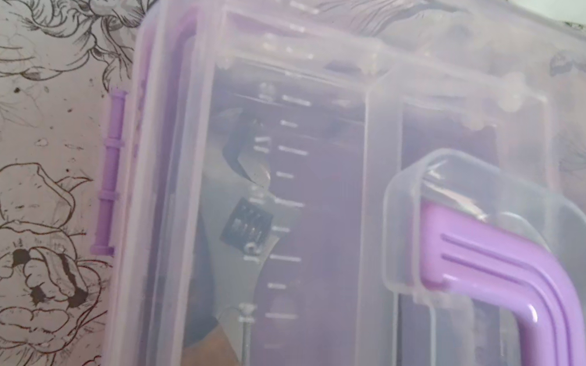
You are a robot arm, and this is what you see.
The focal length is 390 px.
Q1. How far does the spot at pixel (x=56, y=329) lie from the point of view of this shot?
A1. 165 mm

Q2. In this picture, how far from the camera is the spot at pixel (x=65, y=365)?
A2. 163 mm

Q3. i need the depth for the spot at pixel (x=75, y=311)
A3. 169 mm

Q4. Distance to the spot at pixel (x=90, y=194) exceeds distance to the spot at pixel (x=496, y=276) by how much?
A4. 88 mm

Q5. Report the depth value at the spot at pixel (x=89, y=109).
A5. 187 mm

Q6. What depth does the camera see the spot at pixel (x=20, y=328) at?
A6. 161 mm

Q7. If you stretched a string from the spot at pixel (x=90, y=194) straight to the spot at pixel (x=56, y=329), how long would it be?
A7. 57 mm

